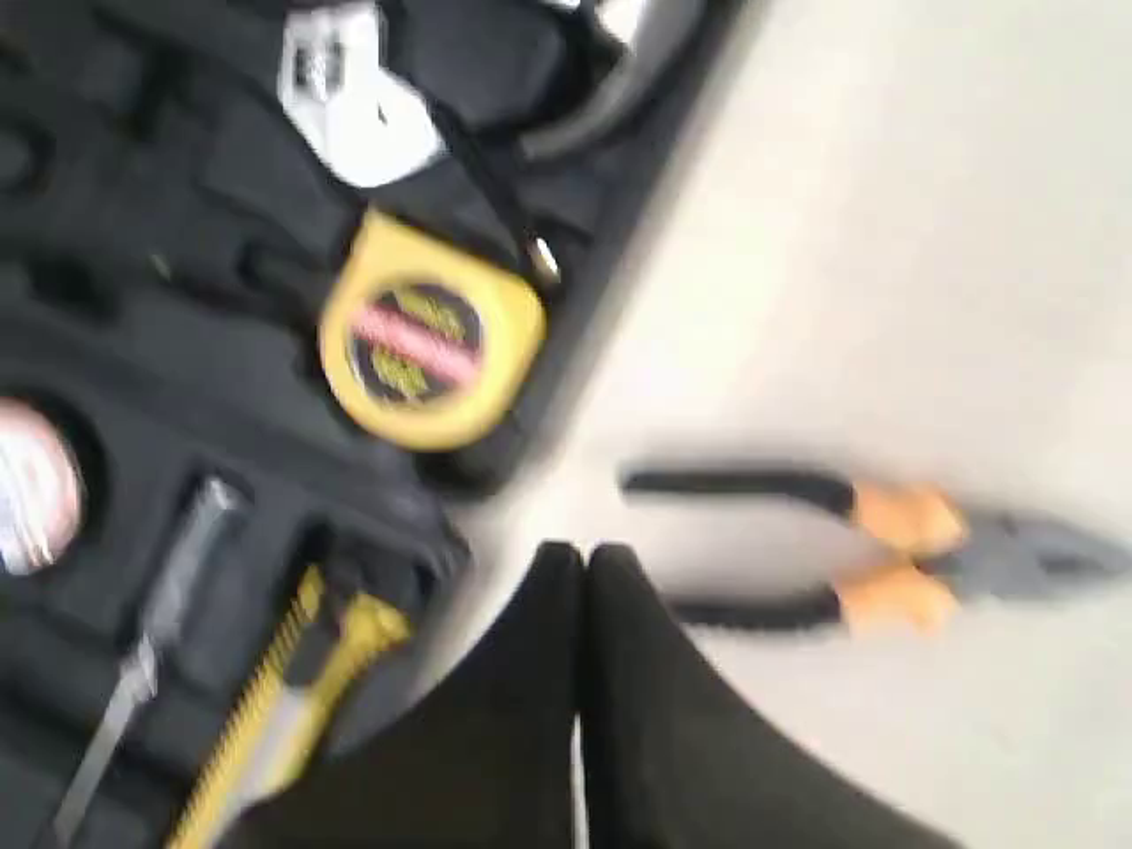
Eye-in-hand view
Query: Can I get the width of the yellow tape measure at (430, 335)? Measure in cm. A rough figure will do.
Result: Around 6 cm, I'd say.
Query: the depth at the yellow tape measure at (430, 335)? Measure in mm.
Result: That's 244 mm.
